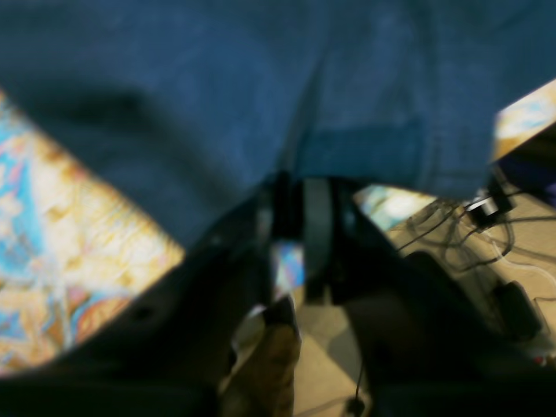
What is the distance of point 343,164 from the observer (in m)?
0.120

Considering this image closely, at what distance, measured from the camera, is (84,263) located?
0.192 meters

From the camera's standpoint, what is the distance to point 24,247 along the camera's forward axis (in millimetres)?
194

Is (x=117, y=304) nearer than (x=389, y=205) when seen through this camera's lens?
No

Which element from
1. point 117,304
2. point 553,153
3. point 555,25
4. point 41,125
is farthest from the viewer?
point 553,153

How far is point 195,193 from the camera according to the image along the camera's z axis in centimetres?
15.0

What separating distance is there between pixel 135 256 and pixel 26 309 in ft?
0.300

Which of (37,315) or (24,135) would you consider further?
(37,315)

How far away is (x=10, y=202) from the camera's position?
7.31 inches

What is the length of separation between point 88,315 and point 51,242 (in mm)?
51

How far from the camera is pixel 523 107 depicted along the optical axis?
0.133 metres

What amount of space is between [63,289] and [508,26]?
268mm

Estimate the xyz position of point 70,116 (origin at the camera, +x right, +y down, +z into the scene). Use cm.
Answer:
(-9.0, -4.0, 14.5)

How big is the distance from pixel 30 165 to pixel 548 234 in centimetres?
125.0

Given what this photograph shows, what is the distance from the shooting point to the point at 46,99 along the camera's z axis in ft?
0.467

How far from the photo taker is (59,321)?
21.0cm

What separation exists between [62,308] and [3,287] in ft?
0.128

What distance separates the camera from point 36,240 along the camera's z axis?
7.53 inches

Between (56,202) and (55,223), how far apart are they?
1.3 cm

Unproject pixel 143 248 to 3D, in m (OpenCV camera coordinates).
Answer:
(-0.074, 0.023, 0.182)

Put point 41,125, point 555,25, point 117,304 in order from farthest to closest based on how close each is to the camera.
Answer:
point 117,304
point 41,125
point 555,25

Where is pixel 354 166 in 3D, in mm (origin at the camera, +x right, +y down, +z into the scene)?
(30, -16, 120)

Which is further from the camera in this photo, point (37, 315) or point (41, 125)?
point (37, 315)
